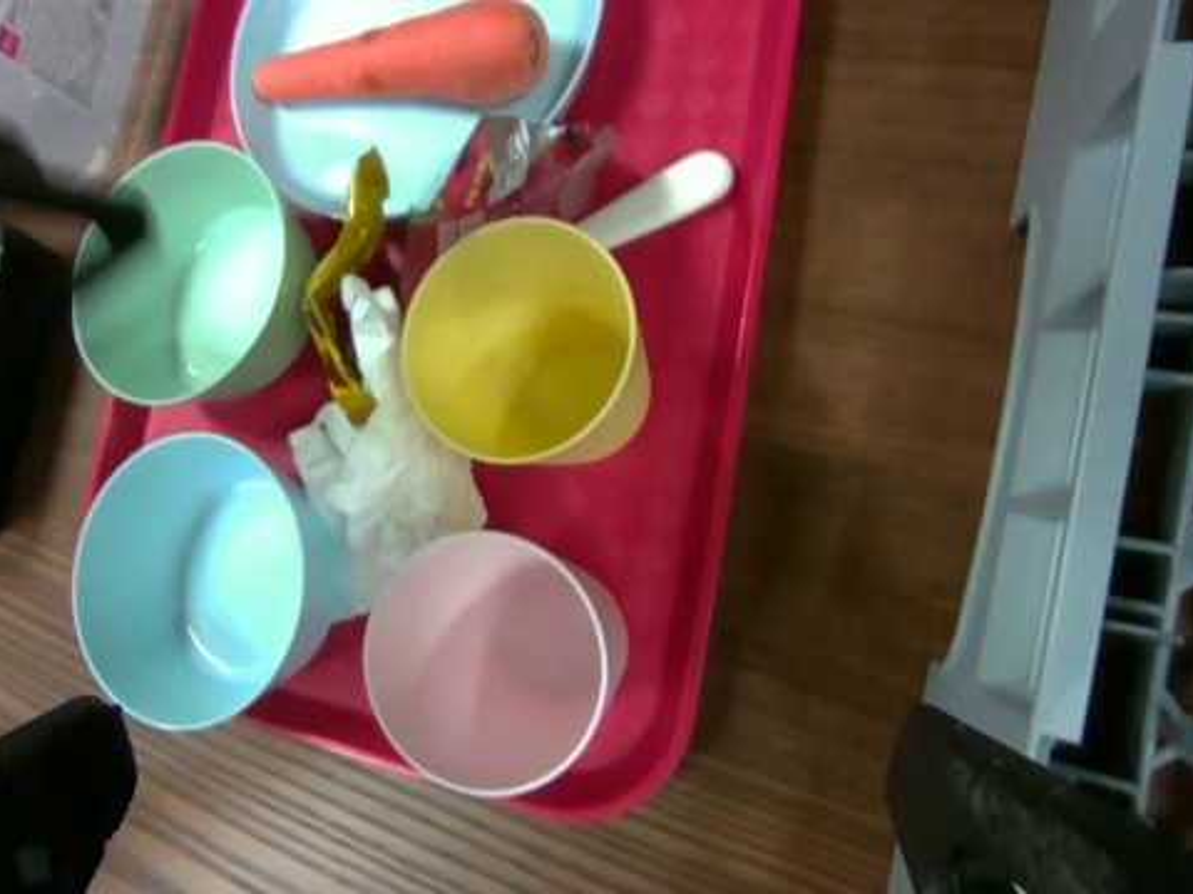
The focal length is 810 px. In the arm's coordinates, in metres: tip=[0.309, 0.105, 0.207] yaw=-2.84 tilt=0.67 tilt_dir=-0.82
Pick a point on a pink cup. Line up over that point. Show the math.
Pink cup: pixel (495, 629)
Where the gripper would land: (689, 636)
Error right in the image ≈ -0.072 m
Error up in the image ≈ 0.000 m
Image right, in the arm's axes = (cos(yaw), sin(yaw)) = (cos(-2.84), sin(-2.84)) = (-0.955, -0.297)
Image up, in the arm's axes = (-sin(yaw), cos(yaw)) = (0.297, -0.955)
Move = error right · image right + error up · image up = -0.072 · (-0.955, -0.297) + 0.000 · (0.297, -0.955) = (0.069, 0.021) m
Target = tip + move = (0.309, 0.105) + (0.069, 0.021) = (0.378, 0.126) m
Distance to move = √(0.069² + 0.021²) = 0.072 m
Lined up before the move (within 0.02 m)? 0.072 ≥ 0.02, so no
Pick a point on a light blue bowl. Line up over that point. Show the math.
Light blue bowl: pixel (207, 562)
Where the gripper would land: (689, 636)
Error right in the image ≈ -0.222 m
Error up in the image ≈ 0.026 m
Image right, in the arm's axes = (cos(yaw), sin(yaw)) = (cos(-2.84), sin(-2.84)) = (-0.955, -0.297)
Image up, in the arm's axes = (-sin(yaw), cos(yaw)) = (0.297, -0.955)
Move = error right · image right + error up · image up = -0.222 · (-0.955, -0.297) + 0.026 · (0.297, -0.955) = (0.220, 0.041) m
Target = tip + move = (0.309, 0.105) + (0.220, 0.041) = (0.529, 0.146) m
Distance to move = √(0.220² + 0.041²) = 0.224 m
Lined up before the move (within 0.02 m)? 0.224 ≥ 0.02, so no
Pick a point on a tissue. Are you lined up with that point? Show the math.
Tissue: pixel (391, 485)
Where the gripper would land: (689, 636)
Error right in the image ≈ -0.102 m
Error up in the image ≈ 0.053 m
Image right, in the arm's axes = (cos(yaw), sin(yaw)) = (cos(-2.84), sin(-2.84)) = (-0.955, -0.297)
Image up, in the arm's axes = (-sin(yaw), cos(yaw)) = (0.297, -0.955)
Move = error right · image right + error up · image up = -0.102 · (-0.955, -0.297) + 0.053 · (0.297, -0.955) = (0.113, -0.020) m
Target = tip + move = (0.309, 0.105) + (0.113, -0.020) = (0.422, 0.085) m
Distance to move = √(0.113² + (-0.020)²) = 0.115 m
Lined up (within 0.02 m)? 0.115 ≥ 0.02, so no
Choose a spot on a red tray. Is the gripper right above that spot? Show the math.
Red tray: pixel (689, 75)
Where the gripper would land: (689, 636)
Error right in the image ≈ 0.007 m
Error up in the image ≈ 0.222 m
Image right, in the arm's axes = (cos(yaw), sin(yaw)) = (cos(-2.84), sin(-2.84)) = (-0.955, -0.297)
Image up, in the arm's axes = (-sin(yaw), cos(yaw)) = (0.297, -0.955)
Move = error right · image right + error up · image up = 0.007 · (-0.955, -0.297) + 0.222 · (0.297, -0.955) = (0.059, -0.214) m
Target = tip + move = (0.309, 0.105) + (0.059, -0.214) = (0.368, -0.109) m
Distance to move = √(0.059² + (-0.214)²) = 0.222 m
Lined up (within 0.02 m)? 0.222 ≥ 0.02, so no
